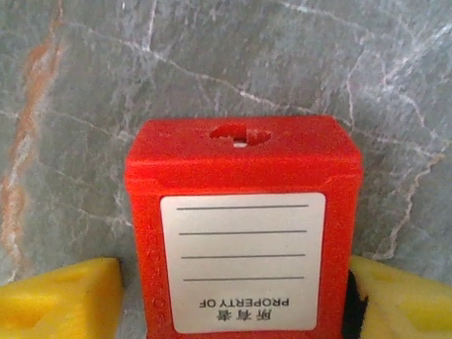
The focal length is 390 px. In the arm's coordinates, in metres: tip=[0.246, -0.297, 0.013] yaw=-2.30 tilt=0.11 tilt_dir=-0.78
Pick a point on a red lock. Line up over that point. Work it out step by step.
Red lock: at (244, 201)
Going straight down, the gripper lands at: (219, 276)
Offset right in the picture ≈ 0.005 m
Offset up in the picture ≈ 0.030 m
Picture right, in the arm's axes = (cos(yaw), sin(yaw)) = (cos(-2.30), sin(-2.30)) = (-0.666, -0.746)
Picture up, in the arm's axes = (-sin(yaw), cos(yaw)) = (0.746, -0.666)
Move = offset right × picture right + offset up × picture up = 0.005 × (-0.666, -0.746) + 0.030 × (0.746, -0.666) = (0.019, -0.024) m
New position = tip + move = (0.246, -0.297) + (0.019, -0.024) = (0.265, -0.321) m
Distance to move = √(0.019² + (-0.024)²) = 0.031 m
Already lined up (within 0.02 m)? 0.031 ≥ 0.02, so no
